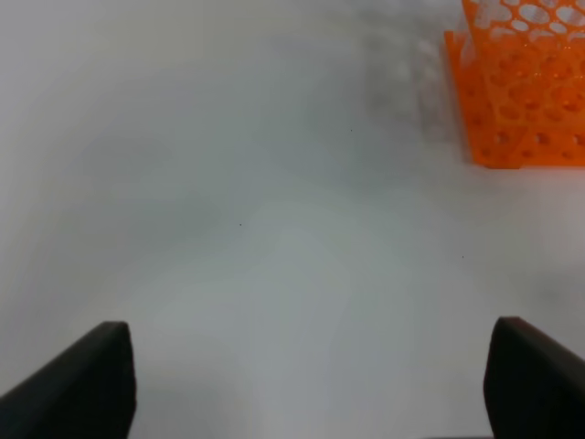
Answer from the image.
1. I'd like to know the distance between the spot at column 101, row 123 and the spot at column 369, row 307. Give it in cm.
~25.6 cm
2. What distance is there between the spot at column 159, row 21 and the spot at column 130, row 323? Give it in cm.
~30.9 cm
3. Work out how far the spot at column 454, row 126 is from the spot at column 247, row 416. Give it in cm.
~30.5 cm
4. Report the depth value at the spot at column 369, row 307. Give it in cm.
~37.6 cm
